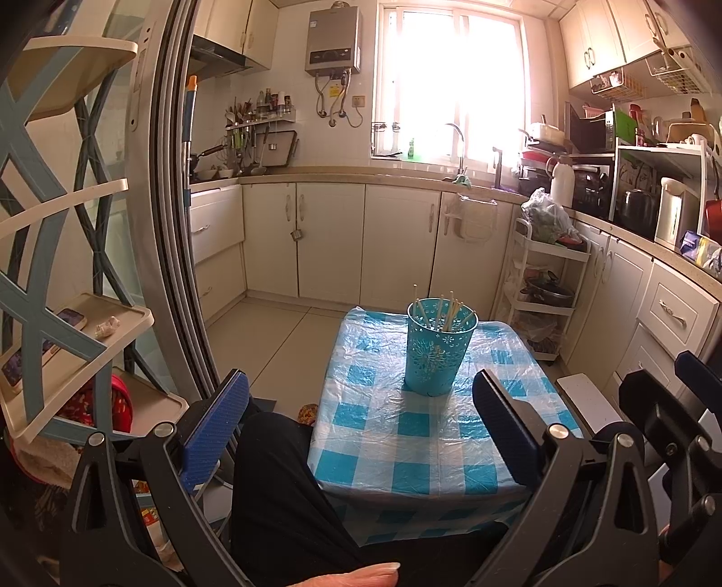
the surface at (504, 131) observed depth = 147.0cm
the blue-and-white checked cover seen at (406, 434) or the white trolley seen at (546, 308) farther away = the white trolley
camera-to-teal perforated holder seen at (437, 350) distance = 44.9cm
distance the blue-and-white checked cover seen at (406, 434) to the teal perforated holder seen at (437, 350) = 15.1cm
closer one (the surface at (298, 136), the surface at (378, 376)) = the surface at (378, 376)
